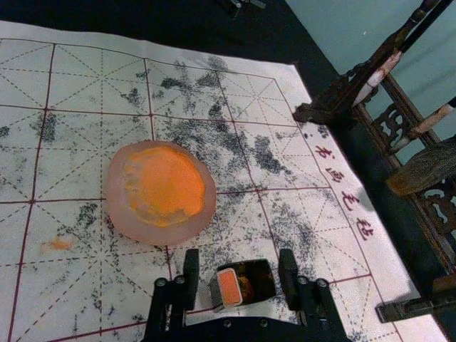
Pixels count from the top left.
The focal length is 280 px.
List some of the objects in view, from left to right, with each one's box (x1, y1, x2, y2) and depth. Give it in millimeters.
- white calligraphy felt mat: [0, 22, 445, 342], 281 mm
- round dish with orange paint: [106, 141, 216, 245], 241 mm
- dark wooden brush rack: [352, 74, 456, 274], 262 mm
- calligraphy brush: [386, 135, 456, 196], 240 mm
- calligraphy brush: [388, 97, 456, 155], 262 mm

